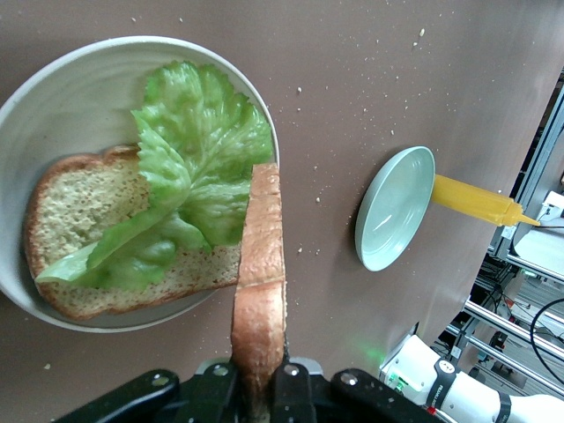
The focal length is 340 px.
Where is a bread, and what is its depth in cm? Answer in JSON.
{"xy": [259, 307], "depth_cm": 12.8}
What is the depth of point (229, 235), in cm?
25.3
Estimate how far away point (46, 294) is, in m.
0.20
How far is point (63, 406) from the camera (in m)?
0.26
